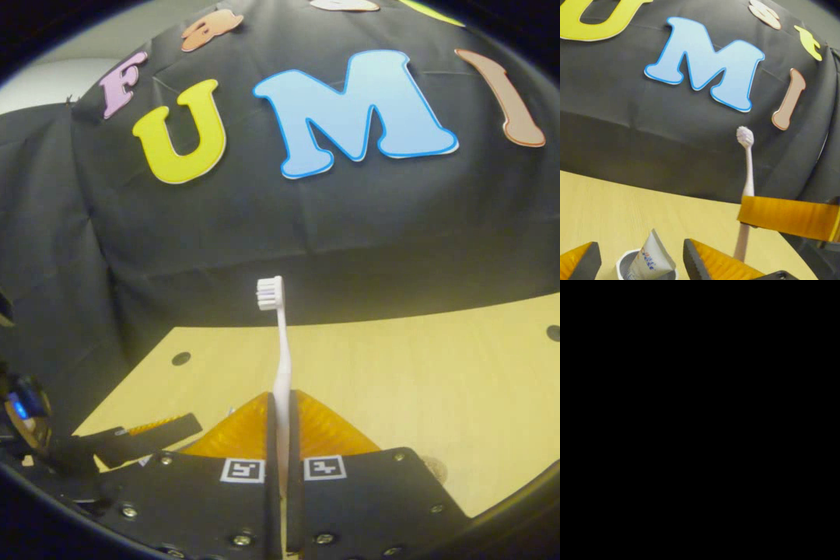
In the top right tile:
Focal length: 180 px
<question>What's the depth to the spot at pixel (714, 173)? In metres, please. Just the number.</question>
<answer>0.684</answer>
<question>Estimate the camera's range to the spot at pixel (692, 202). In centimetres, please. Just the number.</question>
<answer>61.1</answer>
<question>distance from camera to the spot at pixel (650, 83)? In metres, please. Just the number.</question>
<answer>0.501</answer>
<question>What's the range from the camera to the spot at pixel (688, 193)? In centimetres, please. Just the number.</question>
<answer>66.3</answer>
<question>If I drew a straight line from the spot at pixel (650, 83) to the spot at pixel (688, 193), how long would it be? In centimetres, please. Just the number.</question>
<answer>46.4</answer>
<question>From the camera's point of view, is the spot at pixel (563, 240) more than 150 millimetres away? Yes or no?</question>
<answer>yes</answer>
